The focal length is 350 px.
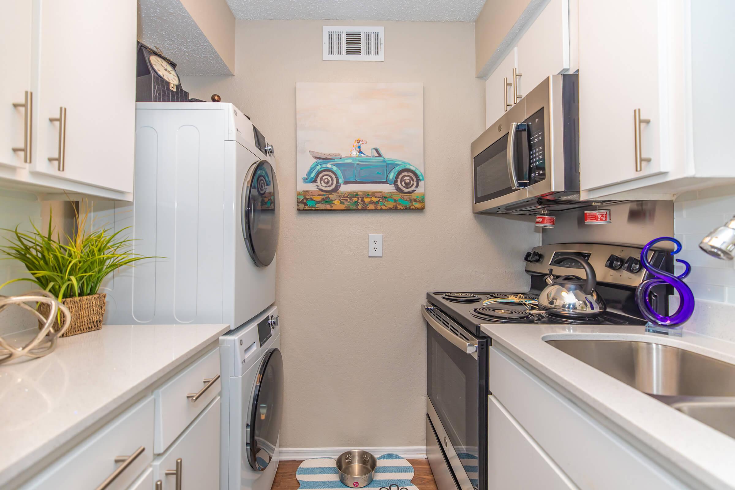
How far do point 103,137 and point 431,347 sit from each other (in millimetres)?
1746

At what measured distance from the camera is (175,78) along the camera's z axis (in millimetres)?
1550

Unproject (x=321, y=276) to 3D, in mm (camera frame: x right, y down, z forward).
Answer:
(-281, 188, 2135)

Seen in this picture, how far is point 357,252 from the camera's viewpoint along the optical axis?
2139 millimetres

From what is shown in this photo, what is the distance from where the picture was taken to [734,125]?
89 centimetres

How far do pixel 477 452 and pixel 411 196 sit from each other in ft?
4.44

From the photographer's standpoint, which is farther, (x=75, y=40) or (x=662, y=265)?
(x=662, y=265)

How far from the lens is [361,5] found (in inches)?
79.4

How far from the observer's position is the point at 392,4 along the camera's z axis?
2.01m

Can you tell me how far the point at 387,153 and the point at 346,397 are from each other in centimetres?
149

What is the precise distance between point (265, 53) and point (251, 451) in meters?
2.12

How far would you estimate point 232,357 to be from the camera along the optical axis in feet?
4.33

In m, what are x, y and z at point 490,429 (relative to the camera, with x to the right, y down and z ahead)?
(0.42, 0.63, 1.21)

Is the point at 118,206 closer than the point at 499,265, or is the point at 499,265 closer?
the point at 118,206

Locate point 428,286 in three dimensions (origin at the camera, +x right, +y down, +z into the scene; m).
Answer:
(0.38, 0.25, 2.16)

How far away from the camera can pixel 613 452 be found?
2.12 feet

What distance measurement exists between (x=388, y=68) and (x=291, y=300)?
153 cm

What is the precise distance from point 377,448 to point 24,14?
2368 mm

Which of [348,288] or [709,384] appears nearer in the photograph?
[709,384]

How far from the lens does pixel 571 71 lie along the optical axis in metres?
1.31

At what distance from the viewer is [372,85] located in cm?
211

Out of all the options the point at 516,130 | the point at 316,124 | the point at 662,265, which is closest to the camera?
the point at 662,265

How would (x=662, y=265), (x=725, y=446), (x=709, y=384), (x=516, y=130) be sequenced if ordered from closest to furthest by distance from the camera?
(x=725, y=446)
(x=709, y=384)
(x=662, y=265)
(x=516, y=130)
